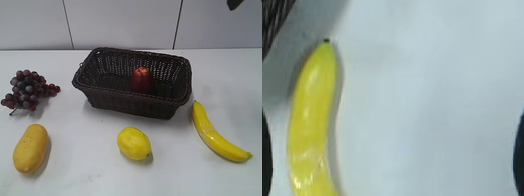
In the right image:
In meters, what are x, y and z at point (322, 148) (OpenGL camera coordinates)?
(-0.058, -0.040, -0.383)

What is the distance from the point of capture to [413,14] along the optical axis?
40.4 centimetres

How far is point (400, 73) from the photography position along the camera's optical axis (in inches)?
16.02

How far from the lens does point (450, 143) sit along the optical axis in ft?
1.359

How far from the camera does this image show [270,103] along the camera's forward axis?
402mm

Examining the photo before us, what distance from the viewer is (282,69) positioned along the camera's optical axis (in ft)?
1.315

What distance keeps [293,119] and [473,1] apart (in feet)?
0.617

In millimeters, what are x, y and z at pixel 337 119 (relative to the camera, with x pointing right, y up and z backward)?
(-49, -18, -407)

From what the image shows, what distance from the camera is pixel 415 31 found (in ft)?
1.329

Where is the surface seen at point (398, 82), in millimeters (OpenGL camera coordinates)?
(5, 14, -407)

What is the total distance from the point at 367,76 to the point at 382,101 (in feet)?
0.083

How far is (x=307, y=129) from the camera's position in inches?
14.87

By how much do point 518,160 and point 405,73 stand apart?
290 millimetres

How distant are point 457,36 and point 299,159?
0.563 ft

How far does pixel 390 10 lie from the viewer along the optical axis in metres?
0.402

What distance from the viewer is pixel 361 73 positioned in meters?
0.405

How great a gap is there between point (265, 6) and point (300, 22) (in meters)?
0.073

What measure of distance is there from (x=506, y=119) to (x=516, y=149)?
301mm
